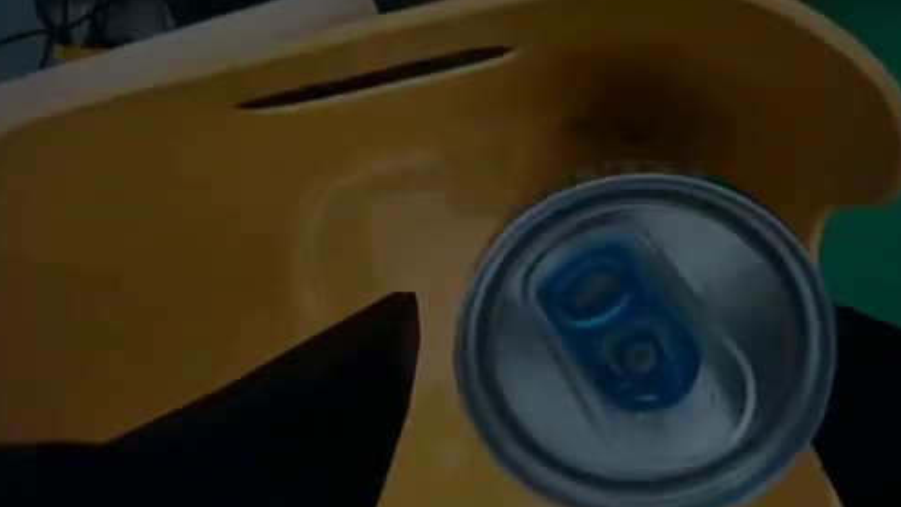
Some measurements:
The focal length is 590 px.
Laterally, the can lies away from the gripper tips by 0.004 metres to the right.
